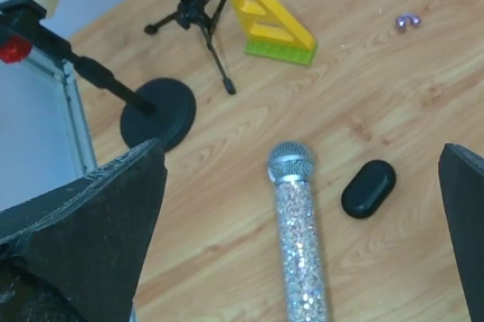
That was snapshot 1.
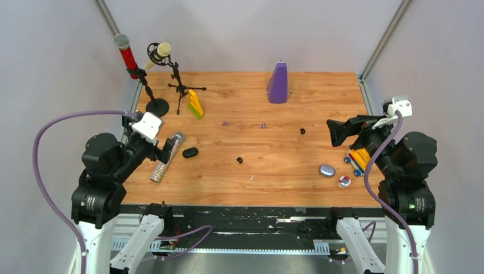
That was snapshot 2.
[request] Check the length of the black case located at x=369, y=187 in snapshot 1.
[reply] Approx. 6.7 cm
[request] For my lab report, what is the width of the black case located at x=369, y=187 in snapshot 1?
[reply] Approx. 3.8 cm
